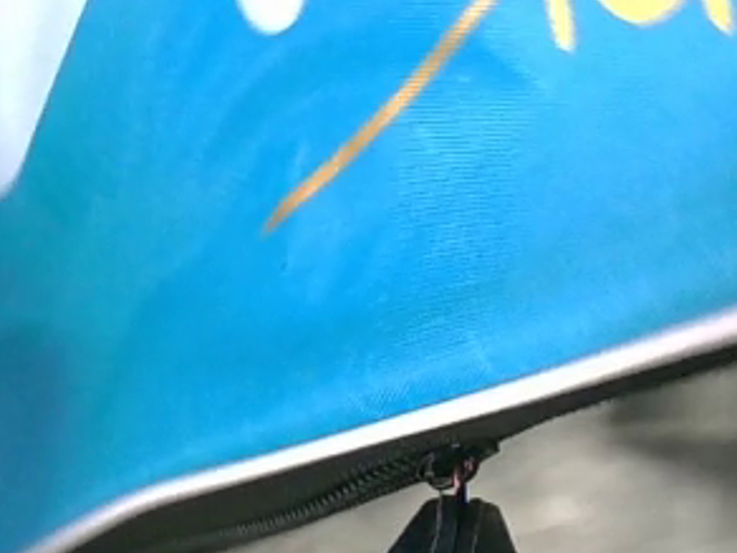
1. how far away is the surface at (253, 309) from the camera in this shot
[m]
I'd say 0.166 m.
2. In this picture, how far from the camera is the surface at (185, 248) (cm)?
17.5 cm, roughly.
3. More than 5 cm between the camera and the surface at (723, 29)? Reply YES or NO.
YES
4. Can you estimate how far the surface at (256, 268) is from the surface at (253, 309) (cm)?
Approximately 0.7 cm.
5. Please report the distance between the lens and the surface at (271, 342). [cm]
Around 16.4 cm.
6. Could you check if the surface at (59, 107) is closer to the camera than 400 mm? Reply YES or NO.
YES
